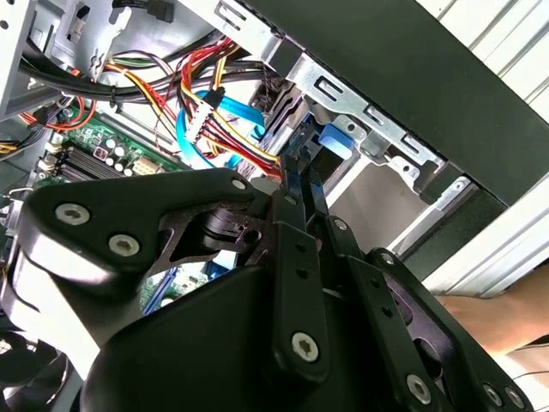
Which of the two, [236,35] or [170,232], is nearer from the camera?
[170,232]

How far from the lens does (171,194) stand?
9.0cm

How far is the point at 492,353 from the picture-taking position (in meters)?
0.392

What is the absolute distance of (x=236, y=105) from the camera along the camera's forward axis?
0.640 feet

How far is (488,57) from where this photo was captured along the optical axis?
0.293 m

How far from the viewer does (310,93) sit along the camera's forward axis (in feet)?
0.464

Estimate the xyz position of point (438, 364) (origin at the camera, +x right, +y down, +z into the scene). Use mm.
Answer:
(46, 44, 93)

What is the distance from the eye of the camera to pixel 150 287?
0.393 m

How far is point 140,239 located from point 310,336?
0.041m

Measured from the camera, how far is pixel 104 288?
6.7cm

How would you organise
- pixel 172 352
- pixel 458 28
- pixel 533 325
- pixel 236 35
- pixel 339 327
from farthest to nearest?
pixel 533 325
pixel 458 28
pixel 236 35
pixel 339 327
pixel 172 352

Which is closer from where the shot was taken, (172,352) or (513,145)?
(172,352)

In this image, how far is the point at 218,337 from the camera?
0.067 metres

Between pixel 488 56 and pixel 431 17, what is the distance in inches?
8.79

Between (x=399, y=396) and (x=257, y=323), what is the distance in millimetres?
31

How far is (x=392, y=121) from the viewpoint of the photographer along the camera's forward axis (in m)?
0.146

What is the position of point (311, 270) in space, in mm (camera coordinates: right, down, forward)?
(10, 17, 86)

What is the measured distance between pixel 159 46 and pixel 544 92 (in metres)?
0.346

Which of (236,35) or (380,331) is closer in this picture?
(380,331)

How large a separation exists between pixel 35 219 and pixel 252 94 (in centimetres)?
25.2

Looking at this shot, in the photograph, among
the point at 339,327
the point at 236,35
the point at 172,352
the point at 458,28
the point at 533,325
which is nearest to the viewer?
the point at 172,352

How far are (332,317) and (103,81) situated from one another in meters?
0.284

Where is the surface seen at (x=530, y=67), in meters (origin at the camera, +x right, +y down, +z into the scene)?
(0.228, -0.121, 0.297)
